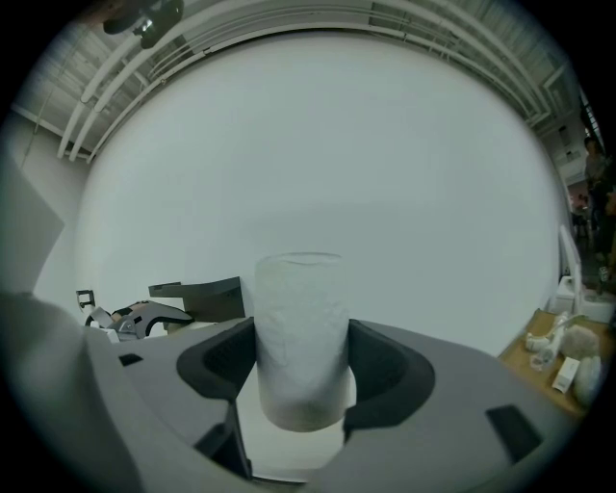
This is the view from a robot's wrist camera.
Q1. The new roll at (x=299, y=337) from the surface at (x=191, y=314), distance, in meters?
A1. approximately 0.336 m

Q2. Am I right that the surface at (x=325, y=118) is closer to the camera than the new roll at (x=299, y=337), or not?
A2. no

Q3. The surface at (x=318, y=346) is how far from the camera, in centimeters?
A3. approximately 8.6 cm

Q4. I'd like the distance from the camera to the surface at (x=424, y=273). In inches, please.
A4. approximately 10.2 in

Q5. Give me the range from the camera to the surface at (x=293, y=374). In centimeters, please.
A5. approximately 8.2 cm

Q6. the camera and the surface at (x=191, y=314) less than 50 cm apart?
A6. yes

